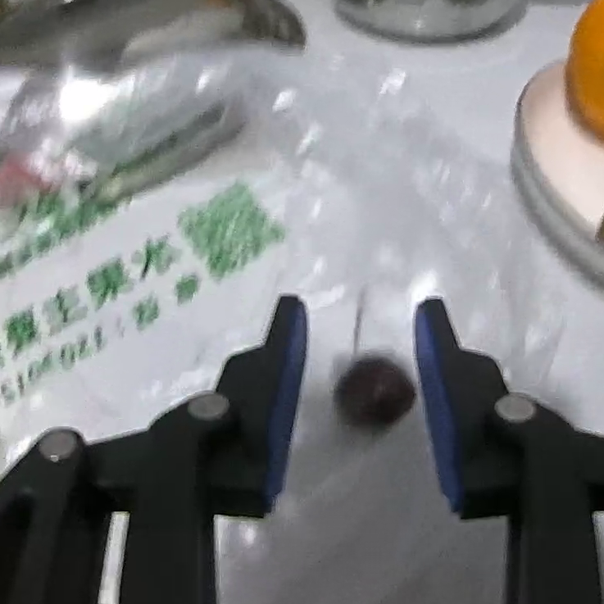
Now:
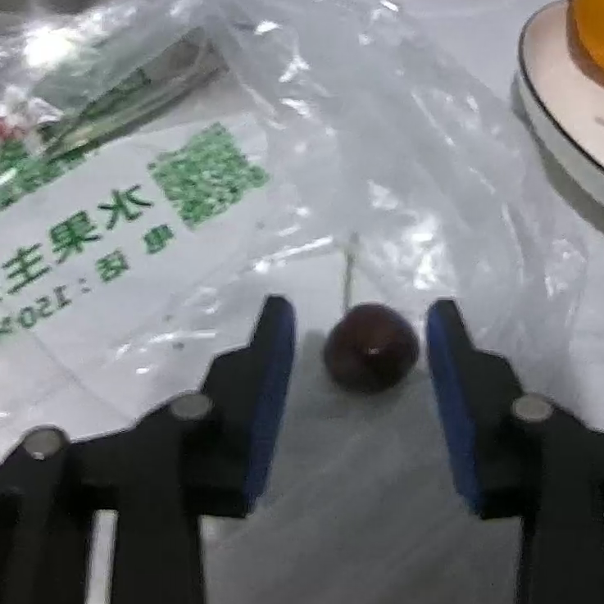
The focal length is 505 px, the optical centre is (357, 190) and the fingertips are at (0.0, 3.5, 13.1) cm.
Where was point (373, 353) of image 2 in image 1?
[377, 391]
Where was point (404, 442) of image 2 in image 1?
[403, 470]
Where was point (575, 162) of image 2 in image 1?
[564, 222]
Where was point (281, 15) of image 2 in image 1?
[299, 85]
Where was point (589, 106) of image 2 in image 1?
[581, 166]
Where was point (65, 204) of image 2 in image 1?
[100, 253]
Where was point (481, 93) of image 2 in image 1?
[477, 163]
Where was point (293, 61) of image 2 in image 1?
[310, 126]
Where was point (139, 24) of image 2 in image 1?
[169, 91]
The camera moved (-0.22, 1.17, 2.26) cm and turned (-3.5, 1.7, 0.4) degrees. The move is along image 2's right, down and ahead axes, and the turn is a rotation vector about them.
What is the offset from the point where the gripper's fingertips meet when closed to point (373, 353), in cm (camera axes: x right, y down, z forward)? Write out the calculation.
Same point in image 1: (377, 391)
Lens distortion: small
Corrected for the turn = (377, 391) rotated by (3.5, -1.7, -0.4) degrees = (363, 356)
Shift in x = 363 - 373 = -10 px
Pixels from centre = 363 - 357 = 6 px
Depth = (focal length * move right - pixels from centre * move ahead) / shift = (505 * (-0.22) - 6 * 2.26) / (-10) = (-111.1 - 13.56) / (-10) = -124.66 / (-10) = 12.5 cm
Right of the camera: about 0.4 cm
Down from the camera: about 4.2 cm
Offset = (right, down, depth) - fingertips = (0.4, 4.2, 12.5) - (0.0, 3.5, 13.1) = (0.4, 0.7, -0.6) cm
Between the fingers? yes
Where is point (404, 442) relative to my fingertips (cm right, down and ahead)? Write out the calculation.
Same point in image 1: (403, 470)
Lens distortion: too large to triangulate
Estimated depth: about 13.6 cm
Right of the camera: about 1.4 cm
Down from the camera: about 7.5 cm
Offset = (right, down, depth) - fingertips = (1.4, 7.5, 13.6) - (0.0, 3.5, 13.1) = (1.4, 4.0, 0.5) cm
Between the fingers? no
